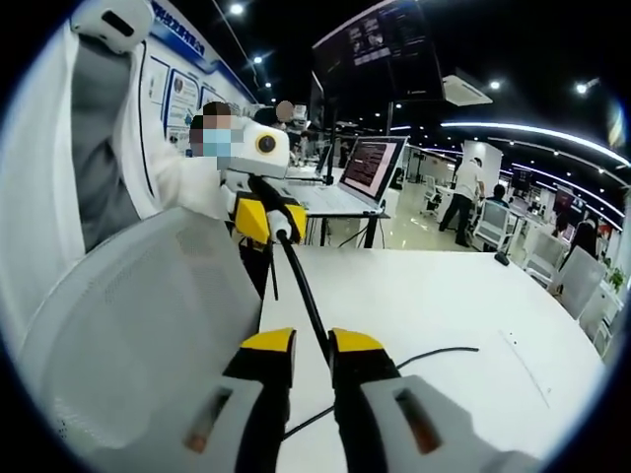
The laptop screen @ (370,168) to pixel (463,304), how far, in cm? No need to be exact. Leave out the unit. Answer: 53
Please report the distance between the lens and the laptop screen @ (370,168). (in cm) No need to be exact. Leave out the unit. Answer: 67
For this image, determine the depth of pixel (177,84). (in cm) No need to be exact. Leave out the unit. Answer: 131
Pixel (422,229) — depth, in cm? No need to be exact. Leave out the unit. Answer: 321
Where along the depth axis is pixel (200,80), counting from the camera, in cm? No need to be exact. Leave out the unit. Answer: 170
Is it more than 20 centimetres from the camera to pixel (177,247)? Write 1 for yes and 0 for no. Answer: 1
